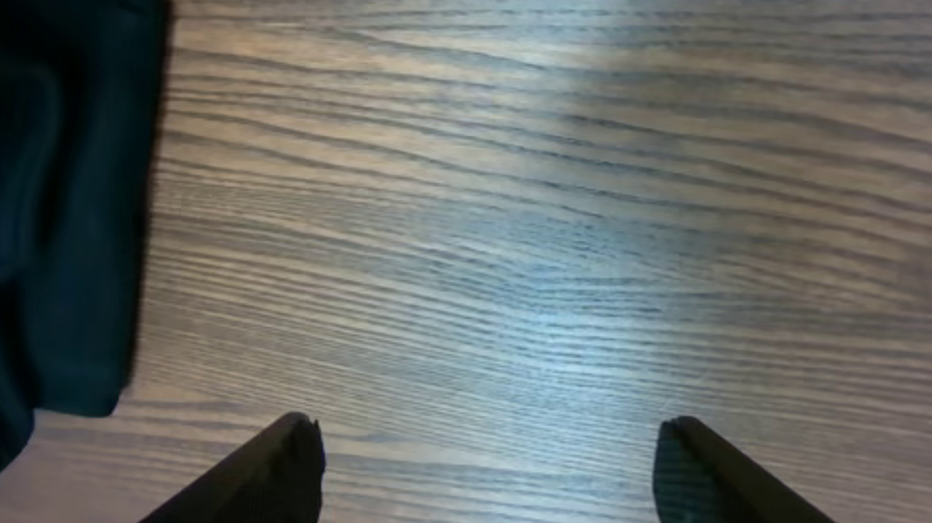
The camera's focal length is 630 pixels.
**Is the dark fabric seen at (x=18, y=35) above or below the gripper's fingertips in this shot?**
Above

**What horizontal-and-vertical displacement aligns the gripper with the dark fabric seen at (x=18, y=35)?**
0.164 meters to the left, then 0.038 meters up

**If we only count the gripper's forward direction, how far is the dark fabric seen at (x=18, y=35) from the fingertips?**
About 0.151 meters

